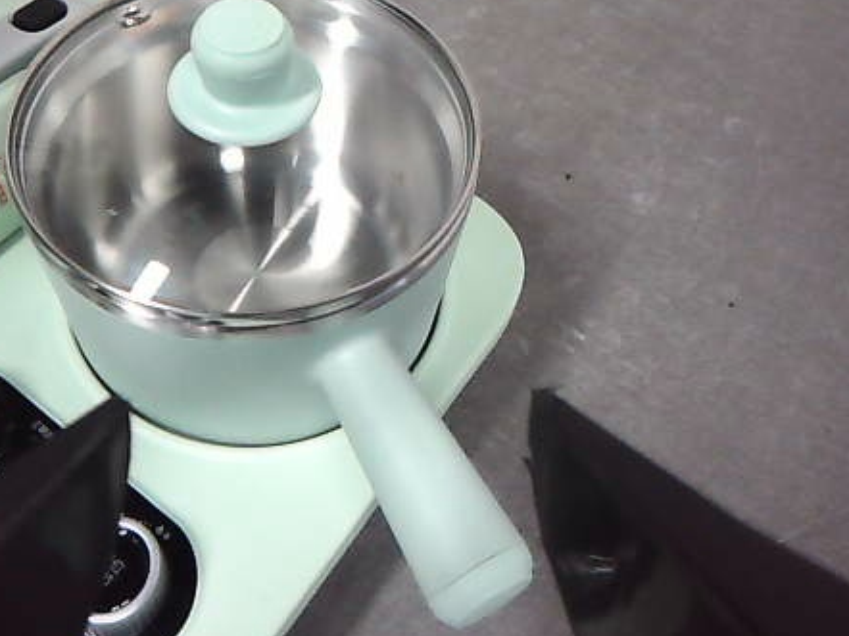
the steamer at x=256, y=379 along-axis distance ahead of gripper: 13 centimetres.
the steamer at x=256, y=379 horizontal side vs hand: Left.
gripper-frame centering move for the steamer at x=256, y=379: 2 centimetres to the left, 7 centimetres down.
